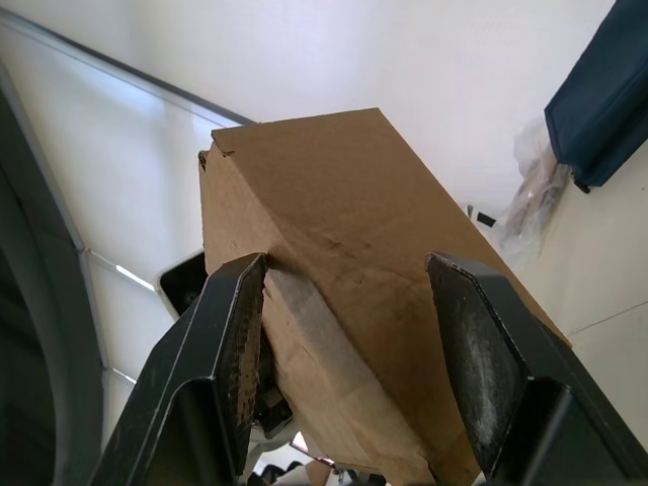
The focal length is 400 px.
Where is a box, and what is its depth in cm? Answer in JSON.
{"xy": [343, 224], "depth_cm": 10.9}
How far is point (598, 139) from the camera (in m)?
0.39
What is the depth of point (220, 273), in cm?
8.4
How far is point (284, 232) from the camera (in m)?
0.10
